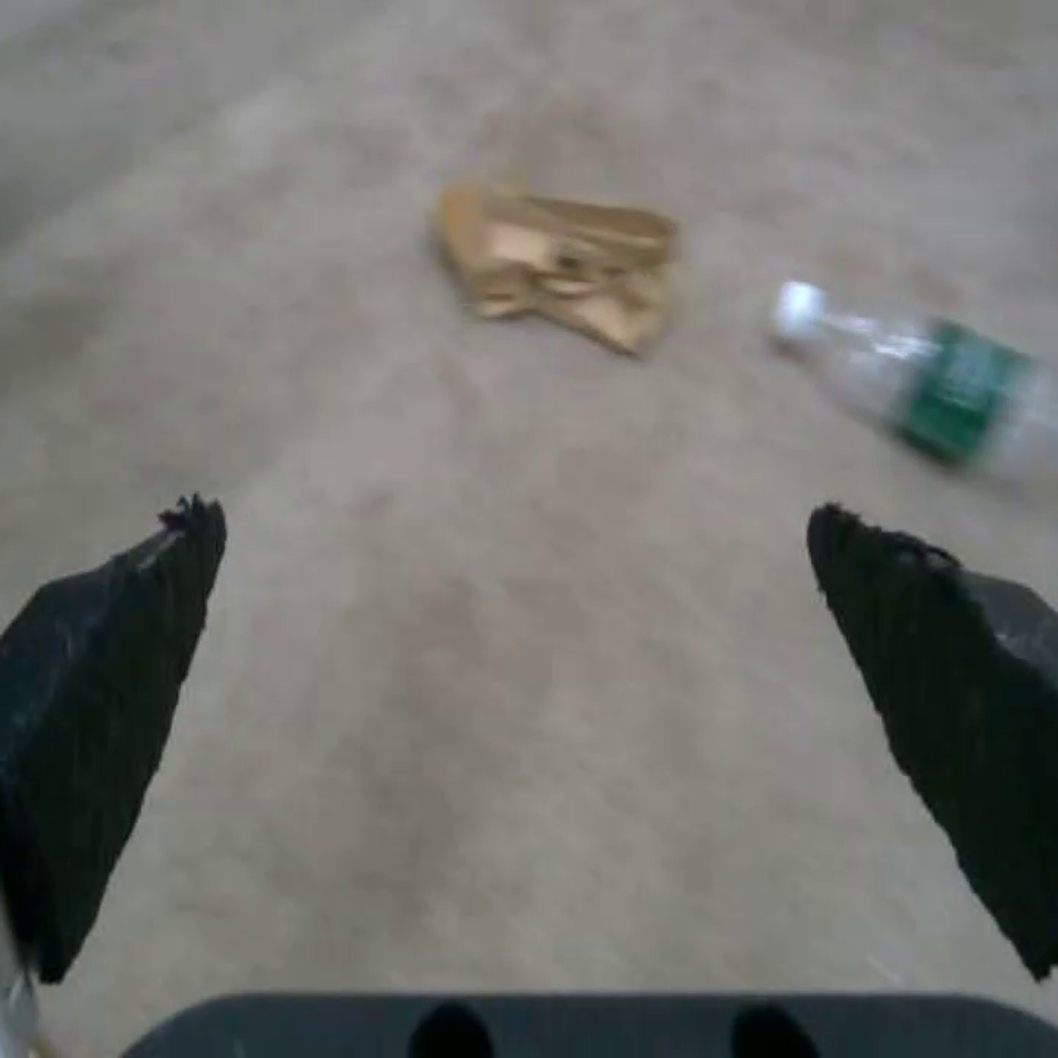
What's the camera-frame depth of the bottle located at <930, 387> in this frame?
Maybe 46.7 centimetres.
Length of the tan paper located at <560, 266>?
16.6 centimetres or so.
